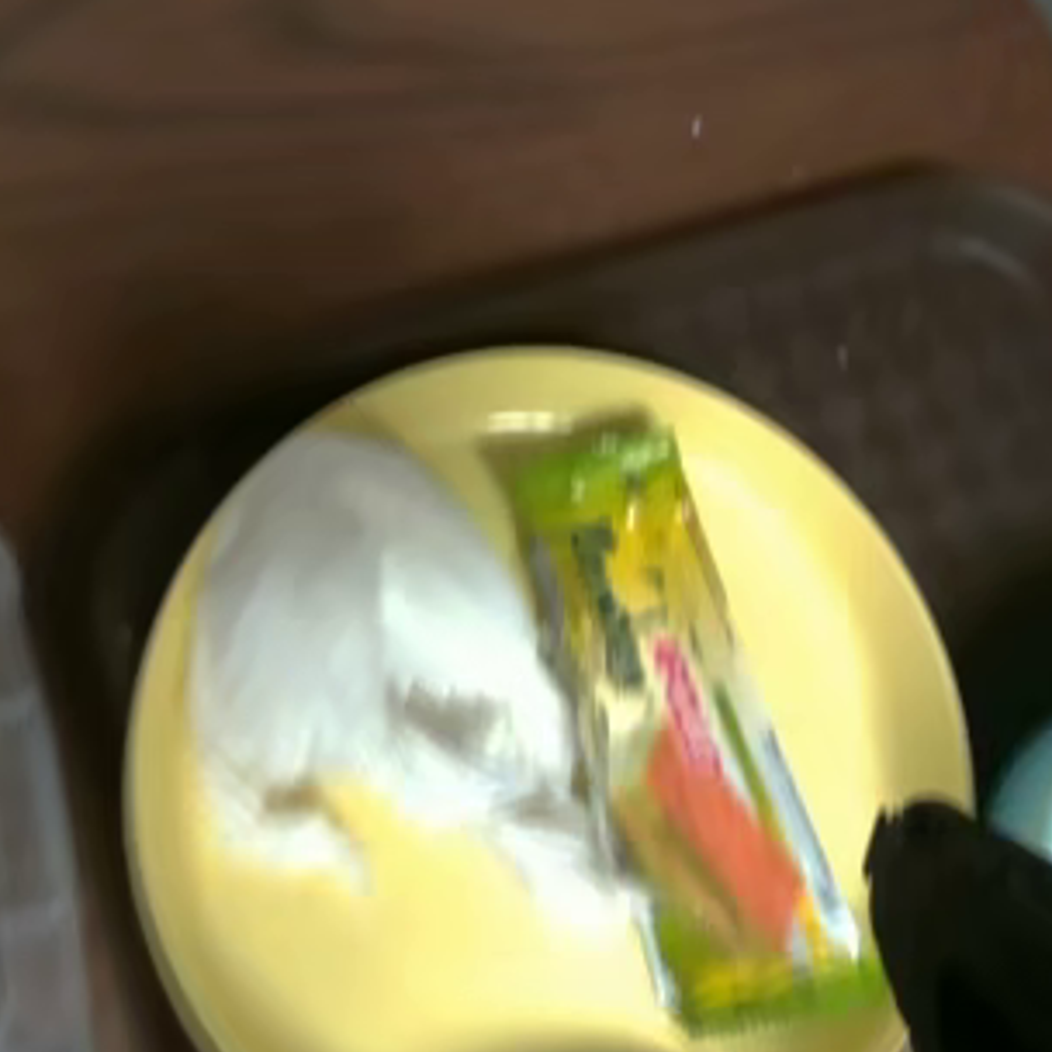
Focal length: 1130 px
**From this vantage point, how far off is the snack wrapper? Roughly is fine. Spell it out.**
twenty-four centimetres

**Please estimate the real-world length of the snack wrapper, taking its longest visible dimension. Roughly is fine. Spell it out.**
thirteen centimetres

